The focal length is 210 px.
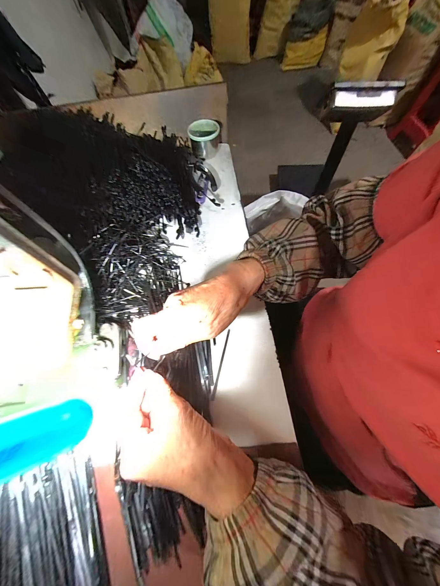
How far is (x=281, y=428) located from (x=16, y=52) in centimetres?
99.9

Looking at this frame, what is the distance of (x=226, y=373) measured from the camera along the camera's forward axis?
0.993ft

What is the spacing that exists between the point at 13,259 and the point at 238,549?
0.775 ft

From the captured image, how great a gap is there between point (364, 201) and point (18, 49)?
0.877m

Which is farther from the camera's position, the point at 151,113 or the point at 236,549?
the point at 151,113

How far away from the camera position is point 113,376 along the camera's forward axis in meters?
0.290

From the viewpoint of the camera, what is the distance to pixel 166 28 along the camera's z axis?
166.6 cm

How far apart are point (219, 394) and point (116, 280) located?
9.31 inches

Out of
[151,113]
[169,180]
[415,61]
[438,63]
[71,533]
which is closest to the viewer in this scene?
[71,533]

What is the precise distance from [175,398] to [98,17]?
211.9 cm

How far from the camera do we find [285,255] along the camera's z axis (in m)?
0.241

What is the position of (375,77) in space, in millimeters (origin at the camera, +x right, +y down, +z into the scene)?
(1205, -1674, 1665)

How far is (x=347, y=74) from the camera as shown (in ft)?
4.878

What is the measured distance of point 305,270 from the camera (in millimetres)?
267

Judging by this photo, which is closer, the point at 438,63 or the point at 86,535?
the point at 86,535

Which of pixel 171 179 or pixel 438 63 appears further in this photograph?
pixel 438 63

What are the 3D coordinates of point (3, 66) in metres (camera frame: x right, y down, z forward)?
(-0.536, -0.559, 0.531)

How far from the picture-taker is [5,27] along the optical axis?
498 millimetres

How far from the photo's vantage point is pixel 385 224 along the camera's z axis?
0.771ft

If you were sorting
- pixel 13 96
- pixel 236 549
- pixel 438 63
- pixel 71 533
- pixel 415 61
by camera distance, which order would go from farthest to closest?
pixel 415 61
pixel 438 63
pixel 13 96
pixel 71 533
pixel 236 549

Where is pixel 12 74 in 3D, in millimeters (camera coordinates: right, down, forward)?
(-535, -562, 553)

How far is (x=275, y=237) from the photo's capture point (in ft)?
0.949

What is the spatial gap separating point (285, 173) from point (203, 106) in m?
1.330
